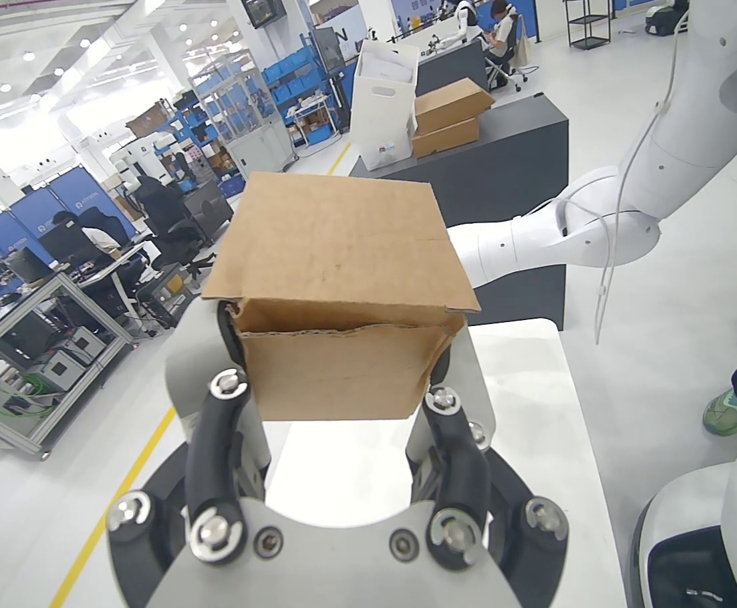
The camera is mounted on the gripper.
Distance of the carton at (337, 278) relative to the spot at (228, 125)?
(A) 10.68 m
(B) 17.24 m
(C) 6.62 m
C
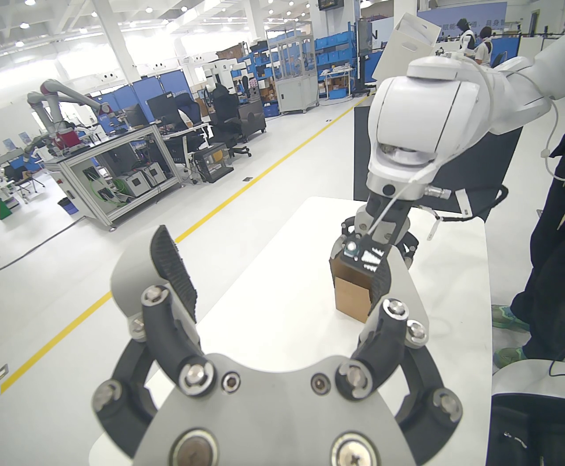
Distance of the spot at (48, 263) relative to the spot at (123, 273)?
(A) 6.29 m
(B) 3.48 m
B
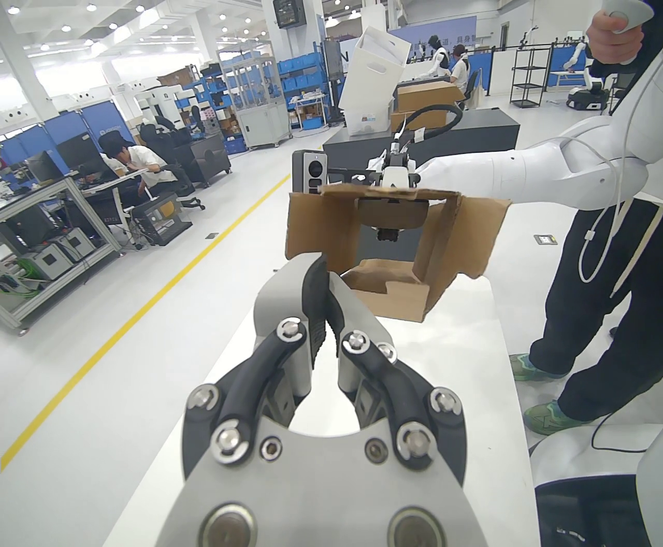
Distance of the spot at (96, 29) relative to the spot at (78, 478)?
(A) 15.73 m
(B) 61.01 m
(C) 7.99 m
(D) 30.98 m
C
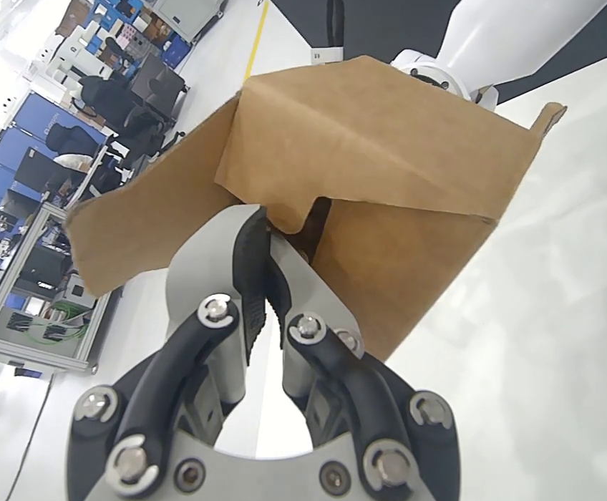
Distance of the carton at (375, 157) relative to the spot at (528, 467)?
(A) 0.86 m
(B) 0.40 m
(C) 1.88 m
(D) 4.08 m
B
